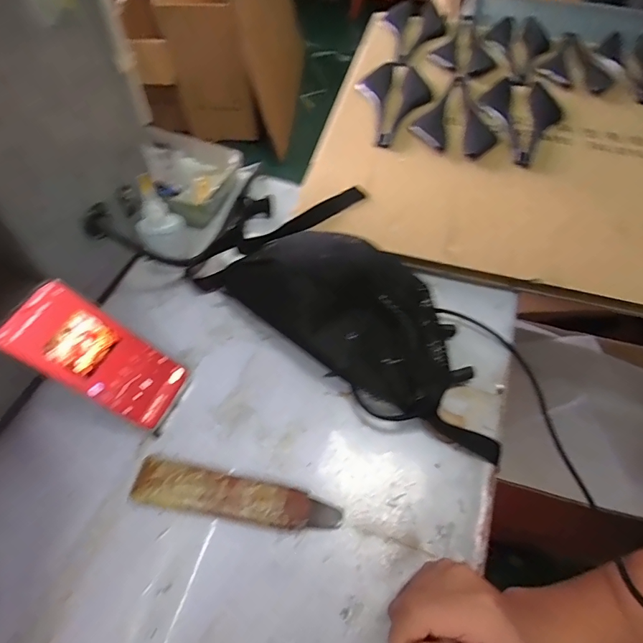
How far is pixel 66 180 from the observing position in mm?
393

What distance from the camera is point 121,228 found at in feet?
1.541

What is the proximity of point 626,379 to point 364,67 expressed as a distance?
817mm

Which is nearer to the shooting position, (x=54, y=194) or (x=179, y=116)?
(x=54, y=194)

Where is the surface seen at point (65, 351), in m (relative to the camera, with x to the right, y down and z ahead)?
(-0.236, 0.028, 0.391)

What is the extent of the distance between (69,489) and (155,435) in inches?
3.39

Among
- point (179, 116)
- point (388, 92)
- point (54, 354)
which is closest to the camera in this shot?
point (54, 354)

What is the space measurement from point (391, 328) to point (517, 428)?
20.06 inches

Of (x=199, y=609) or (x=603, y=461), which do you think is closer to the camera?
(x=199, y=609)

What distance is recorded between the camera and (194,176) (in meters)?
0.622

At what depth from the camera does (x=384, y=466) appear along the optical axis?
1.356 feet

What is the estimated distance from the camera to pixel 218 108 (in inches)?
70.04

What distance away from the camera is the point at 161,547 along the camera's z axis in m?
0.376

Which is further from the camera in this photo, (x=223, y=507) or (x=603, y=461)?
(x=603, y=461)

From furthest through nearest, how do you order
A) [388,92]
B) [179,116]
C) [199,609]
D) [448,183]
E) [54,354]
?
[179,116], [388,92], [448,183], [54,354], [199,609]

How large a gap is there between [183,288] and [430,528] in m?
0.370

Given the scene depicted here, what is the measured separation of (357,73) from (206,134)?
52.52 inches

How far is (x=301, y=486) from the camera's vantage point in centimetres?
40.3

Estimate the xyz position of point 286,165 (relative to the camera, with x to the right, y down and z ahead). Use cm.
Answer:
(-16.1, -72.2, 196.3)

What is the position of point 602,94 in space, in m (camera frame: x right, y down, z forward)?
(0.502, -0.406, 0.757)

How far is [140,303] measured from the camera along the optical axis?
497mm

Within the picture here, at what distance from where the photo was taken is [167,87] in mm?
1792

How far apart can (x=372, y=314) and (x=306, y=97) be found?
2096mm
